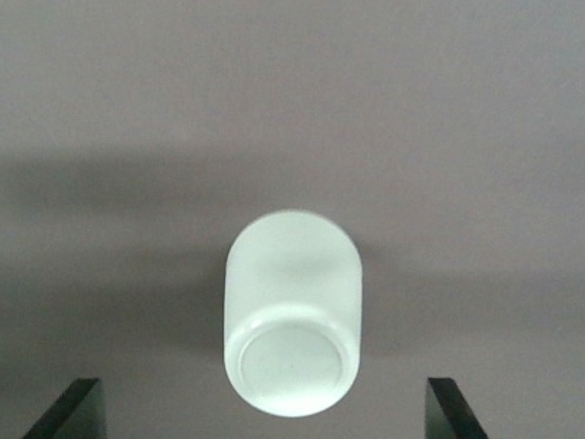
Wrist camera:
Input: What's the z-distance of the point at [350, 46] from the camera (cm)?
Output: Somewhere near 26.0 cm.
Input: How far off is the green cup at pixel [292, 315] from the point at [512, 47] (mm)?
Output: Best guess: 165 mm.
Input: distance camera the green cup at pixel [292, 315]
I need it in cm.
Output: Roughly 21.6 cm.
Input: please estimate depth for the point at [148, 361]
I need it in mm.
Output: It's 325 mm away.
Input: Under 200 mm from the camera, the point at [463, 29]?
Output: Nope.
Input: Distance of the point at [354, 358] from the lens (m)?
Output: It's about 0.227 m away.
